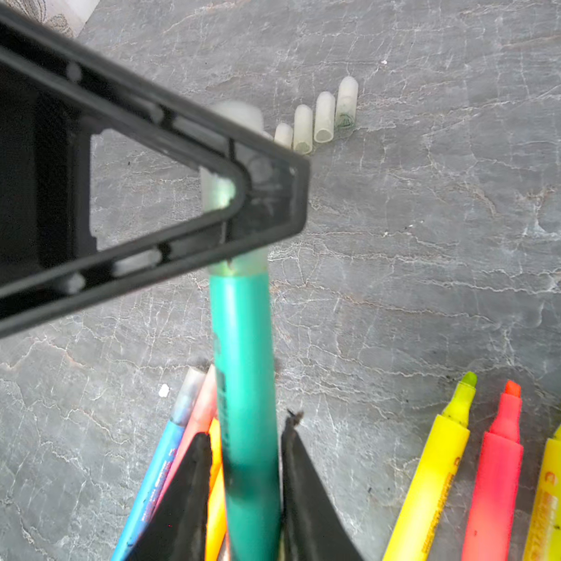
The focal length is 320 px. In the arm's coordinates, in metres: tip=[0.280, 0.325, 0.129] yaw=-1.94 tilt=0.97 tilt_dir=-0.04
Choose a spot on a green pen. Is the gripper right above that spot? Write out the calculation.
Green pen: pixel (238, 277)
Going straight down, the gripper lands at: (238, 450)
Gap right in the image ≈ 0.014 m
Gap up in the image ≈ 0.038 m
Image right, in the arm's axes = (cos(yaw), sin(yaw)) = (cos(-1.94), sin(-1.94)) = (-0.361, -0.933)
Image up, in the arm's axes = (-sin(yaw), cos(yaw)) = (0.933, -0.361)
Move = gap right * image right + gap up * image up = 0.014 * (-0.361, -0.933) + 0.038 * (0.933, -0.361) = (0.030, -0.027) m
New position = tip + move = (0.280, 0.325) + (0.030, -0.027) = (0.310, 0.298) m
Distance to move = sqrt(0.030^2 + (-0.027)^2) = 0.040 m
Lined up (within 0.02 m)? 0.040 >= 0.02, so no
